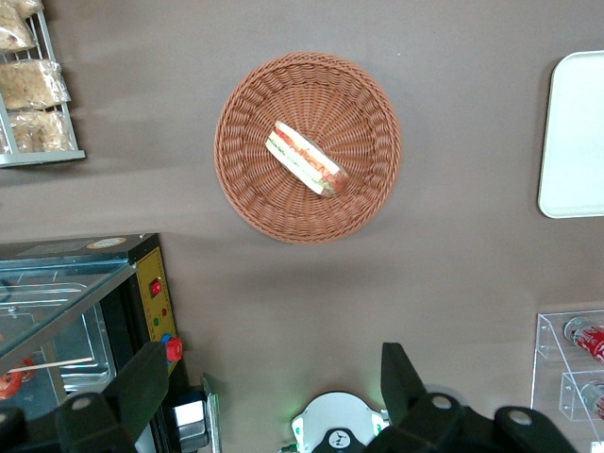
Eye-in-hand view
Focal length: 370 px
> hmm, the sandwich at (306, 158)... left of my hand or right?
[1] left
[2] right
[2] right
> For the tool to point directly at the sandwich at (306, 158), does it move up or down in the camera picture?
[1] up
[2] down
[1] up
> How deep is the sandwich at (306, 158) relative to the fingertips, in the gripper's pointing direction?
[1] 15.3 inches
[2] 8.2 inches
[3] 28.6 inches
[1] 15.3 inches
